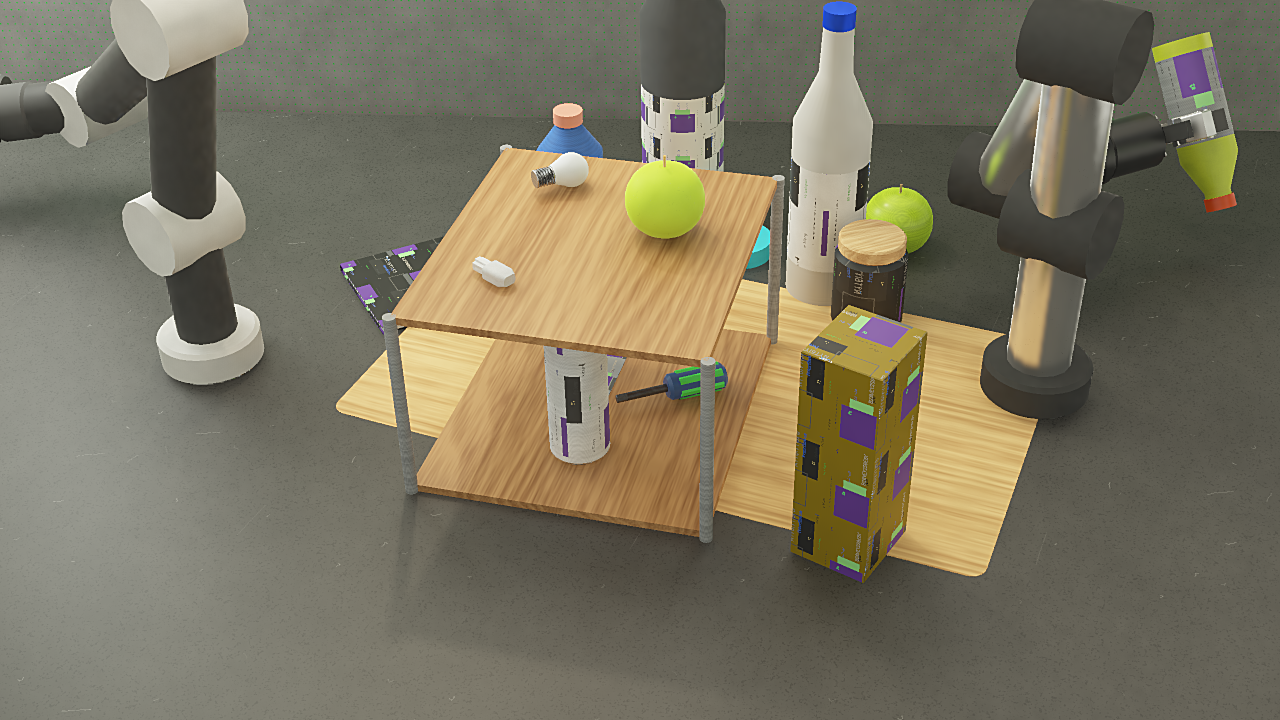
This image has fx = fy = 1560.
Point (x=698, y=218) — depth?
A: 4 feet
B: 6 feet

A

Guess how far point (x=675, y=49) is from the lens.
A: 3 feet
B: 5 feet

B

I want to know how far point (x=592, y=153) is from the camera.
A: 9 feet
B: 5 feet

B

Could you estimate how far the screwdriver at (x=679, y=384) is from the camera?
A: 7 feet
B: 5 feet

B

